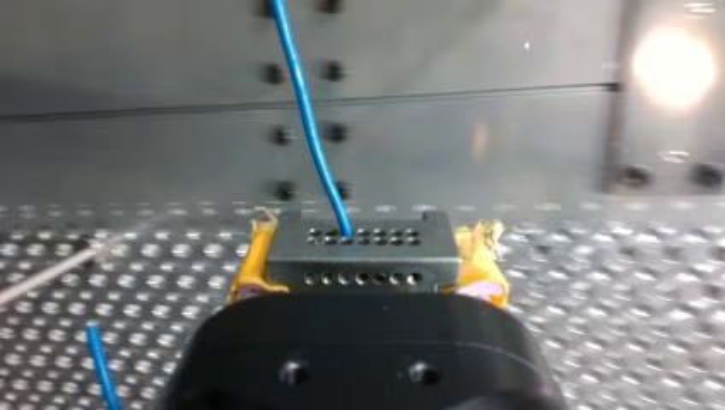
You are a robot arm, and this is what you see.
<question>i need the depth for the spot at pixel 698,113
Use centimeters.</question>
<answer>23.4 centimetres</answer>
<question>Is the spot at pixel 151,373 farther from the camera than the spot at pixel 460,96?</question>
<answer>Yes</answer>
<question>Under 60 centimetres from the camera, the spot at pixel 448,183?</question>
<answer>Yes</answer>
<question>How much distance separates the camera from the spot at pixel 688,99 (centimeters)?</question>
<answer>23.2 centimetres</answer>
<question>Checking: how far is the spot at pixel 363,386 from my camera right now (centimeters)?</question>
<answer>7.0 centimetres</answer>
